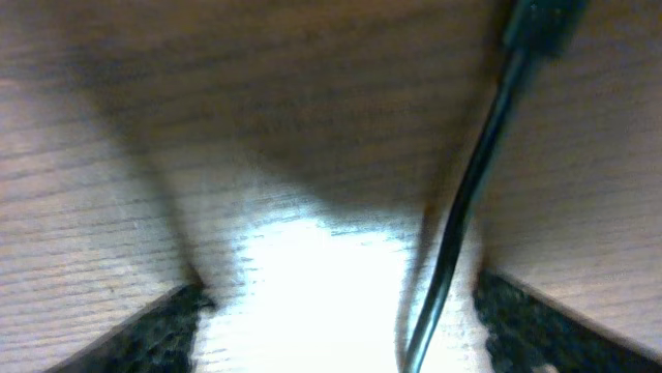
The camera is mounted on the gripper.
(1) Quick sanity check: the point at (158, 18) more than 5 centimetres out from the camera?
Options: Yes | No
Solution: Yes
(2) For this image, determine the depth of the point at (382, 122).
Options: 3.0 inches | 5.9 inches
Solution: 3.0 inches
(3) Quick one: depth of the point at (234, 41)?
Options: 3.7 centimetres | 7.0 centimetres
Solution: 7.0 centimetres
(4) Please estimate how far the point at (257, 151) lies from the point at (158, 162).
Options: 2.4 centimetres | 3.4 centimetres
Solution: 2.4 centimetres
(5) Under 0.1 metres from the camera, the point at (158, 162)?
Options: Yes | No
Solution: Yes
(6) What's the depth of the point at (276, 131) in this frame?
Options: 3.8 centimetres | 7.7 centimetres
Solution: 7.7 centimetres
